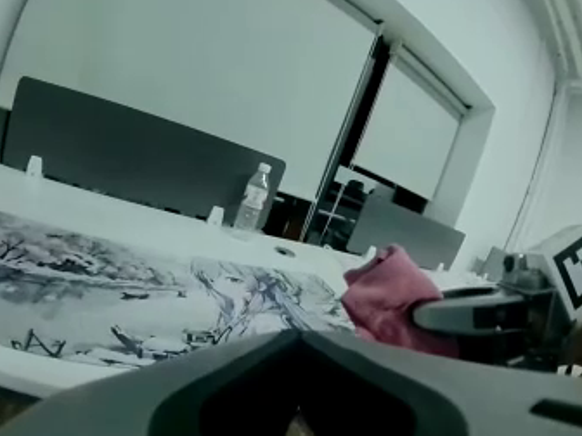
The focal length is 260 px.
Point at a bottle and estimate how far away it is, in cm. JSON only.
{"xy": [255, 198], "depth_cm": 72.3}
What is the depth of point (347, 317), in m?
0.52
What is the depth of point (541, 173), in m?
1.88
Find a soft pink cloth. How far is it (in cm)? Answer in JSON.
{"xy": [381, 294], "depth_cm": 22.8}
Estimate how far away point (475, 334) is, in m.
0.19
